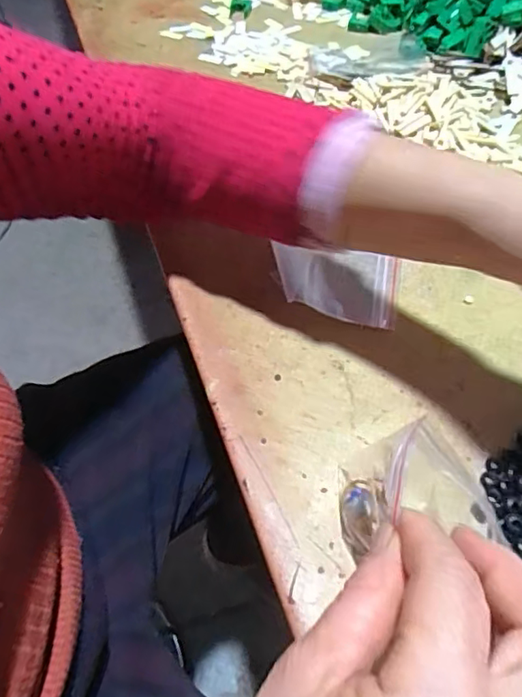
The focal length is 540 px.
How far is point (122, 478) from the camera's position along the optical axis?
17.27 inches

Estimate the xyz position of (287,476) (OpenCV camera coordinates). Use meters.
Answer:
(0.015, 0.071, 0.320)

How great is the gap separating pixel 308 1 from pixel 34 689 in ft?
2.31

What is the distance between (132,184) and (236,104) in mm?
76

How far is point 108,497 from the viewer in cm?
43.3

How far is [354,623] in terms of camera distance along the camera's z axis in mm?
178

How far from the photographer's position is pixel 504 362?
0.36 m

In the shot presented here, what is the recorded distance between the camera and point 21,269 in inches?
49.80

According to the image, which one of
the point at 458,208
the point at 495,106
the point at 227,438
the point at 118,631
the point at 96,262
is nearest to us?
the point at 458,208

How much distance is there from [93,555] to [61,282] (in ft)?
3.20

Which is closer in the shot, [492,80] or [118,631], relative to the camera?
[118,631]

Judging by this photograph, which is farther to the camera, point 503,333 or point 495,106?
point 495,106

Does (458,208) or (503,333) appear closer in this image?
(458,208)

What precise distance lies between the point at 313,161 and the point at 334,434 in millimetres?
160

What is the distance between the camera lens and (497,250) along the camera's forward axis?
236mm

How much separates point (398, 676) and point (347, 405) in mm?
203

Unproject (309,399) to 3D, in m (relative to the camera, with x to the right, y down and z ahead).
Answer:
(0.030, 0.031, 0.346)

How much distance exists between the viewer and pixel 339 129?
26.7cm

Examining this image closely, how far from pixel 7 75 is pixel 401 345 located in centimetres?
28.9

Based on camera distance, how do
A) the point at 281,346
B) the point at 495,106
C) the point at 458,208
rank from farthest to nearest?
the point at 495,106 > the point at 281,346 > the point at 458,208

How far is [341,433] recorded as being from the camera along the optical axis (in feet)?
1.09

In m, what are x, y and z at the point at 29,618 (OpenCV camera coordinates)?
(-0.138, 0.159, 0.337)

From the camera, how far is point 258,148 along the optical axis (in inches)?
11.28
